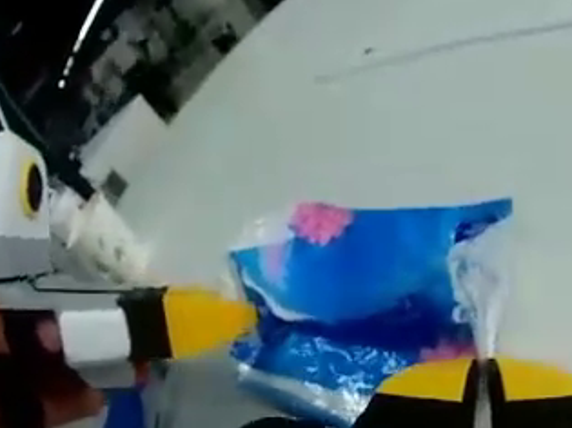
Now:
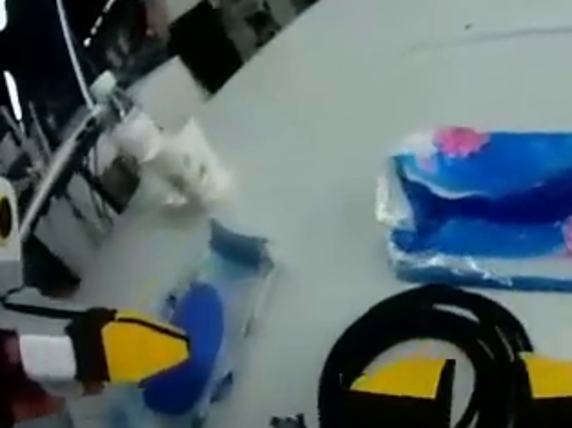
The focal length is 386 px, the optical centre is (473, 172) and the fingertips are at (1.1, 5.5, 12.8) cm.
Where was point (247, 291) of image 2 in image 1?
[154, 391]
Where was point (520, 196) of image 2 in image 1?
[368, 315]
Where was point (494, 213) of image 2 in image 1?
[335, 334]
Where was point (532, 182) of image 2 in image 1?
[392, 286]
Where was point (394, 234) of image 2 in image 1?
[236, 347]
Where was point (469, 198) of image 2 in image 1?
[304, 322]
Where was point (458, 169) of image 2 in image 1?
[304, 273]
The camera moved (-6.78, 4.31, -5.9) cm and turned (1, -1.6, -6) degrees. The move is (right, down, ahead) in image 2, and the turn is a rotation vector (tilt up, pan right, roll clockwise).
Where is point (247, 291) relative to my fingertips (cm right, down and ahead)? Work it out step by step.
Same point in image 1: (154, 391)
Lens distortion: too large to triangulate
Estimated depth ≈ 21.5 cm
Right of the camera ≈ -15.0 cm
Down from the camera ≈ 7.9 cm
Offset = (right, down, depth) - fingertips = (-15.0, 7.9, 21.5) - (1.1, 5.5, 12.8) = (-16.1, 2.4, 8.7) cm
Between the fingers? no
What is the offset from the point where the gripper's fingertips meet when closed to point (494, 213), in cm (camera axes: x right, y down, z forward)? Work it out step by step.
Same point in image 1: (335, 334)
Lens distortion: too large to triangulate
Estimated depth ≈ 20.3 cm
Right of the camera = (x - centre x) × depth / focal length = (494 - 473) × 20.3 / 386 = 1.1 cm
Down from the camera = (y - centre y) × depth / focal length = (213 - 172) × 20.3 / 386 = 2.2 cm
Offset = (right, down, depth) - fingertips = (1.1, 2.2, 20.3) - (1.1, 5.5, 12.8) = (0.0, -3.3, 7.5) cm
Between the fingers? no
